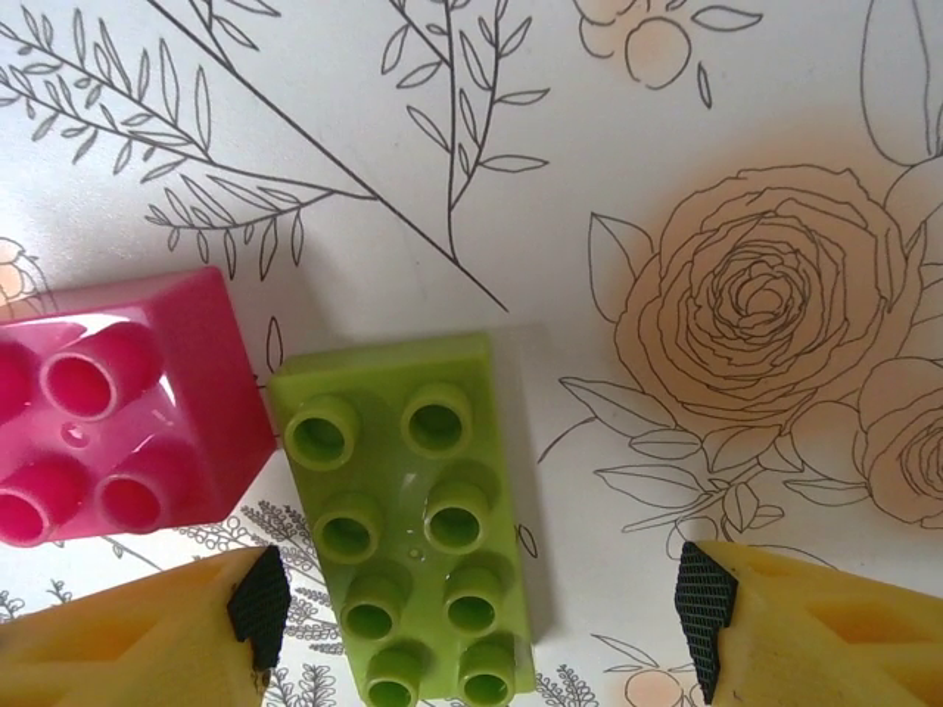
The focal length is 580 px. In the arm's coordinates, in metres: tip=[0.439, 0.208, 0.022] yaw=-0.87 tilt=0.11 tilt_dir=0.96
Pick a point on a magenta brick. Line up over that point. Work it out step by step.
Magenta brick: at (136, 430)
Going straight down, the gripper lands at: (483, 572)
Gap right in the picture ≈ -0.043 m
Gap up in the picture ≈ 0.031 m
Picture right, in the arm's axes = (cos(yaw), sin(yaw)) = (cos(-0.87), sin(-0.87)) = (0.645, -0.764)
Picture up, in the arm's axes = (-sin(yaw), cos(yaw)) = (0.764, 0.645)
Move = gap right × picture right + gap up × picture up = -0.043 × (0.645, -0.764) + 0.031 × (0.764, 0.645) = (-0.004, 0.053) m
Goal = tip + move = (0.439, 0.208) + (-0.004, 0.053) = (0.435, 0.261) m
Distance to move = √((-0.004)² + 0.053²) = 0.053 m
Lined up before moving (within 0.02 m)? 0.053 ≥ 0.02, so no
